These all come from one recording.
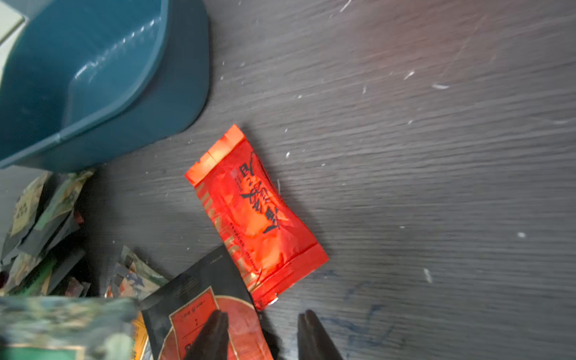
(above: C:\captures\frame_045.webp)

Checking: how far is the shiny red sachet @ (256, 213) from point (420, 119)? About 10.9 cm
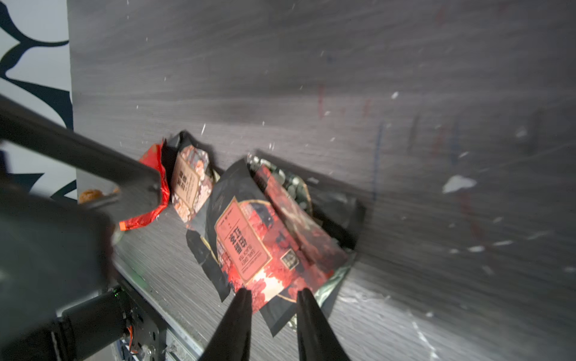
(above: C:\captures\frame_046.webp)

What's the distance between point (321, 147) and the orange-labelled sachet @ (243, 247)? About 7.7 cm
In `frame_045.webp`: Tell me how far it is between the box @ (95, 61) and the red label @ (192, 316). About 31.3 cm
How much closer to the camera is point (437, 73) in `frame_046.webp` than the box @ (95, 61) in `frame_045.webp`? 18.9 cm
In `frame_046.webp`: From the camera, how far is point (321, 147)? About 12.4 cm
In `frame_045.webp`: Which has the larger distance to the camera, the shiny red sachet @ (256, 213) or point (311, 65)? Point (311, 65)
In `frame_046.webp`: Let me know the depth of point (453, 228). About 9.3 cm
